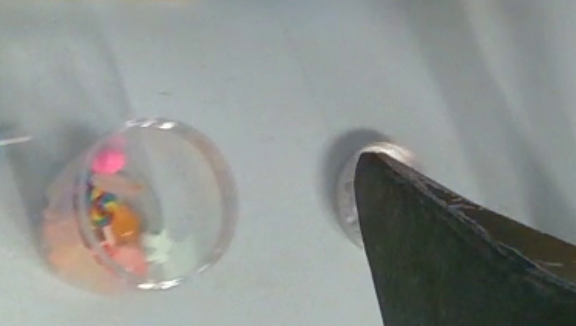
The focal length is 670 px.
Do you think the surface at (73, 266) or the surface at (304, 10) is closer to the camera?
the surface at (73, 266)
What is the distance between the camera and the surface at (366, 272)? I need it in m.
about 0.507 m
Where along the depth axis is the surface at (304, 88), counting from the camera? I need it in m.
about 0.512 m
Report the depth value at the surface at (314, 212). I need it in m.
about 0.493 m
Would you say the surface at (371, 61) is behind the surface at (54, 17), depth-wise, from the camera's view? Yes or no?
yes
Estimate the true distance between the surface at (304, 88) and the surface at (54, 17). I need it in m.
about 0.196 m
